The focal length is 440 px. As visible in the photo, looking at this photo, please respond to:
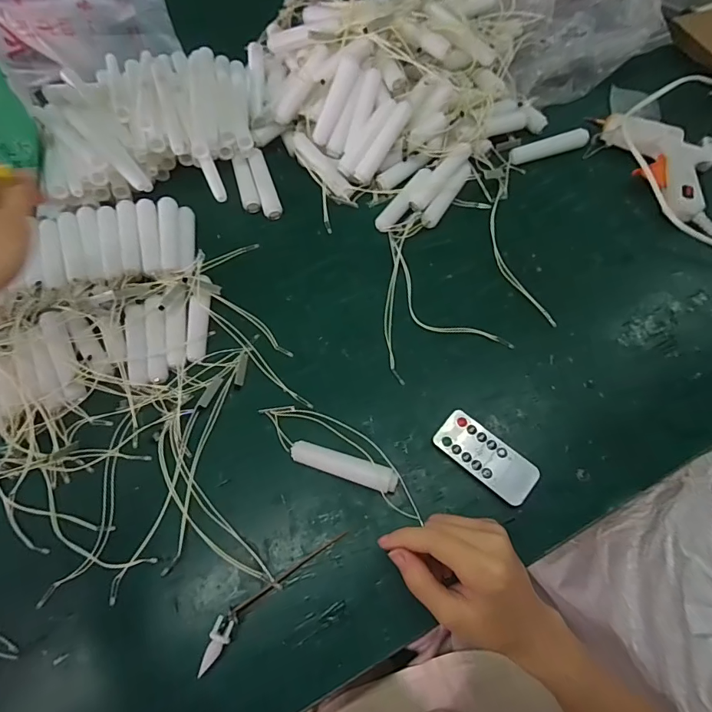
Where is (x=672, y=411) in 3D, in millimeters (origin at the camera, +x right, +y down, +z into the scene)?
(273, 48, 376)

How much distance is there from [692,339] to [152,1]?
2.549 ft

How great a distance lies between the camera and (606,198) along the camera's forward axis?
1.574 ft

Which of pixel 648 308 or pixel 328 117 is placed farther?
pixel 328 117

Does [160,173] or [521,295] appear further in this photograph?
[160,173]

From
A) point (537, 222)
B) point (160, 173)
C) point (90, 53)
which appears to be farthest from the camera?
point (90, 53)

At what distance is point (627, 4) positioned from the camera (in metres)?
0.502

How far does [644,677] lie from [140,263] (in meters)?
0.576

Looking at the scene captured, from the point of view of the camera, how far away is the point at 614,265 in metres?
0.436

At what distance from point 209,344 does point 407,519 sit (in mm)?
241

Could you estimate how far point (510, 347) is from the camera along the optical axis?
404 millimetres

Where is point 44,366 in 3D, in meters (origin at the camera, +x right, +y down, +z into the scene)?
(-0.289, 0.010, 0.405)

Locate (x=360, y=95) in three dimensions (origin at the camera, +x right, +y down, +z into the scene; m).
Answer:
(0.005, -0.279, 0.468)

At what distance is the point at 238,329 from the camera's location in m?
0.424

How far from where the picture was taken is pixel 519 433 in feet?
1.218

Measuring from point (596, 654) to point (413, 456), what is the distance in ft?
0.802

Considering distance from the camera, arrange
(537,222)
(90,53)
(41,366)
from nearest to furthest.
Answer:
1. (41,366)
2. (537,222)
3. (90,53)

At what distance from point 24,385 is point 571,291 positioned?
0.521m

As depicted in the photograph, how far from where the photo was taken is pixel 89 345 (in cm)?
41.4

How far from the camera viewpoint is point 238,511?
35.8cm

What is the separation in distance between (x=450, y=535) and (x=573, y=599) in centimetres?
23.0

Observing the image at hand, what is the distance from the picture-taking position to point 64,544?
0.351 meters
